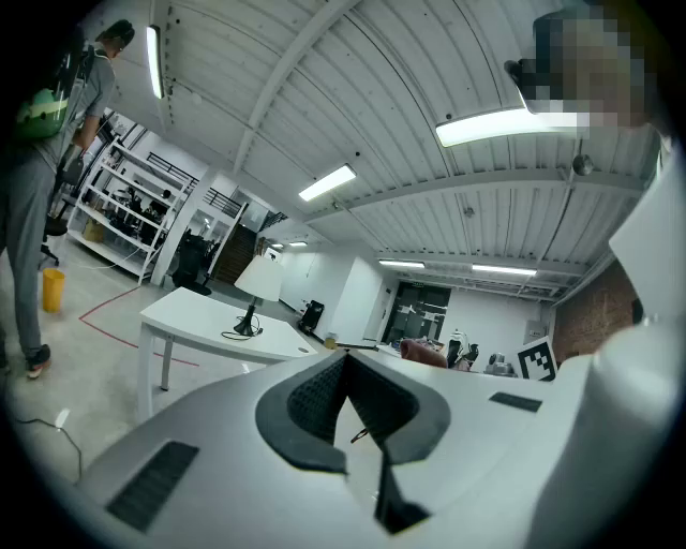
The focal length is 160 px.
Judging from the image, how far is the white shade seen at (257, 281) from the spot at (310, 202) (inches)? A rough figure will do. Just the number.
126
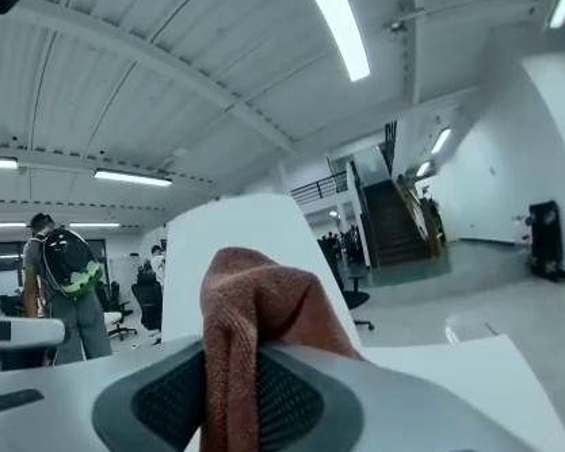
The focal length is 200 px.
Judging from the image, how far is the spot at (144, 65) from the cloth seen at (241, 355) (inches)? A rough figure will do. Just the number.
89
